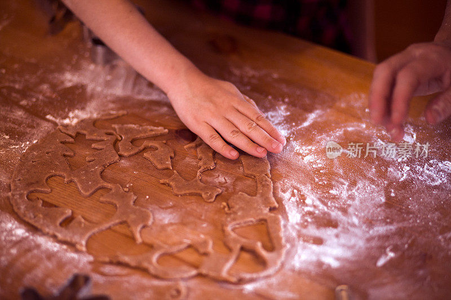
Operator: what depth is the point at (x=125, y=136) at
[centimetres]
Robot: 68.4 centimetres
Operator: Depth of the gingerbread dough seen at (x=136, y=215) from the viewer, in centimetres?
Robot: 57.8 centimetres
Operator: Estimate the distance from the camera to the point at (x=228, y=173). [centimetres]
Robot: 64.4 centimetres
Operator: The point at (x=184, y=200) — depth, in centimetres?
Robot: 60.4 centimetres
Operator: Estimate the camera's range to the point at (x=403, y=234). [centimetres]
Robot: 57.5 centimetres
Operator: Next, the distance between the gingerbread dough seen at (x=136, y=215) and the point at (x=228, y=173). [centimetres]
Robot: 13.7 centimetres
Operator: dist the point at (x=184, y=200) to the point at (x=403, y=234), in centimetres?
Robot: 26.8 centimetres
